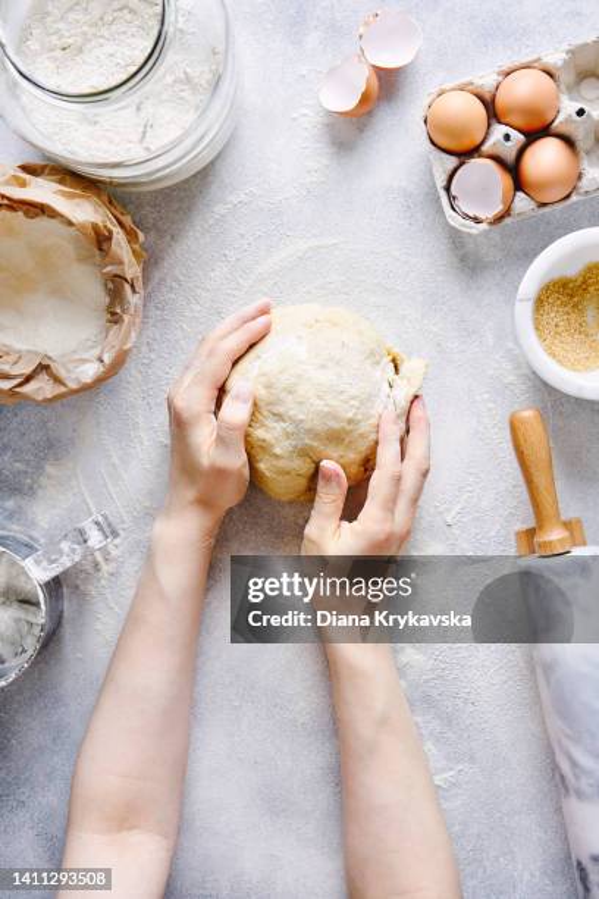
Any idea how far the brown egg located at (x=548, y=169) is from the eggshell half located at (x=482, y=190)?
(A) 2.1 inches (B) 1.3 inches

A

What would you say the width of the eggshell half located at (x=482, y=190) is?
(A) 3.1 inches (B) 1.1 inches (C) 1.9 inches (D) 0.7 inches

C

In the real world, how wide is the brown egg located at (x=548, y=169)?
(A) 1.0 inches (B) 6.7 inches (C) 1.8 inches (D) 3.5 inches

C

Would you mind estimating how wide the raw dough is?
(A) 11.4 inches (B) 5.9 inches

B

